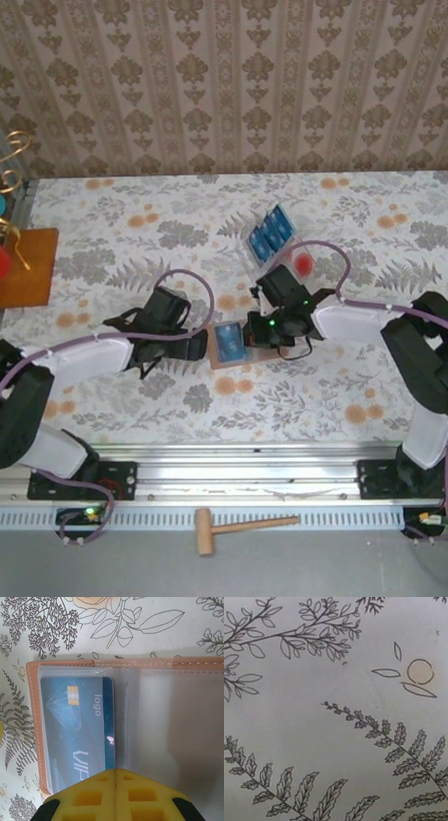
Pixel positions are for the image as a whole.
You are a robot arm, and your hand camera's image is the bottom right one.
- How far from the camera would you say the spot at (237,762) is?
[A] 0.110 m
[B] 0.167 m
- [A]
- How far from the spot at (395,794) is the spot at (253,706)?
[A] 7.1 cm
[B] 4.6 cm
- [B]
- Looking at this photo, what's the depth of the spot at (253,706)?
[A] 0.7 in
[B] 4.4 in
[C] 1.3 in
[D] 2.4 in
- [B]
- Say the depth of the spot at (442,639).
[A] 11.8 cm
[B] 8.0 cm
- [A]
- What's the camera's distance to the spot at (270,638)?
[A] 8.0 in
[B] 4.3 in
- [B]
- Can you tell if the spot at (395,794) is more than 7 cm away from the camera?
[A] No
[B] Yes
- [B]
